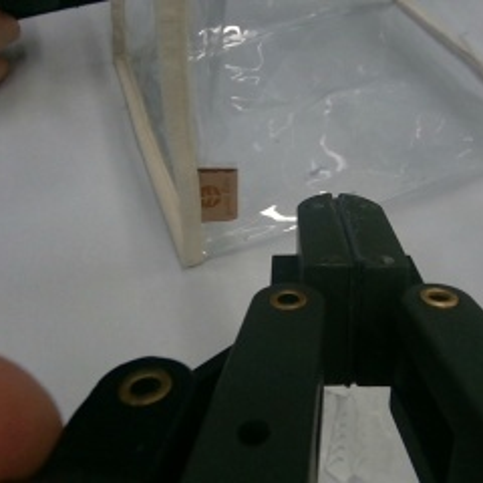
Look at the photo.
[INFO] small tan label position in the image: column 218, row 192
